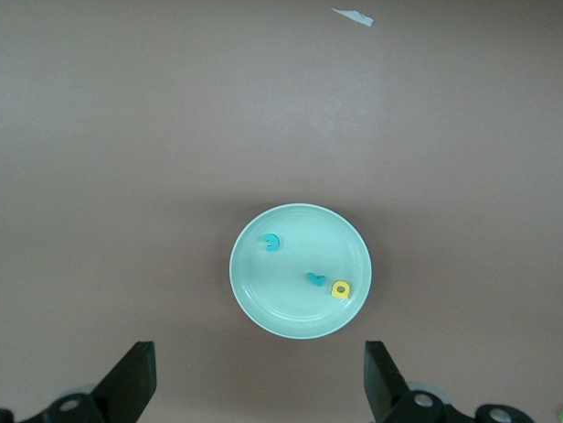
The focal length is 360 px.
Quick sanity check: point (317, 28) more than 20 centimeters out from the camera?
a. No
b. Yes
b
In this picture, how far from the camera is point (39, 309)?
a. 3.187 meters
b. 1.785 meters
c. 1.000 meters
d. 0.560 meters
d
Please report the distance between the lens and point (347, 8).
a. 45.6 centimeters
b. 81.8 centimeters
a
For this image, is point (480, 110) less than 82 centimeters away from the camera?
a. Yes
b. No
a
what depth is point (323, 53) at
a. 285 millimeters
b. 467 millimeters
b
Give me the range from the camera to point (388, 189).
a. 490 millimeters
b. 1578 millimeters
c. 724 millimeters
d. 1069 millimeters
a
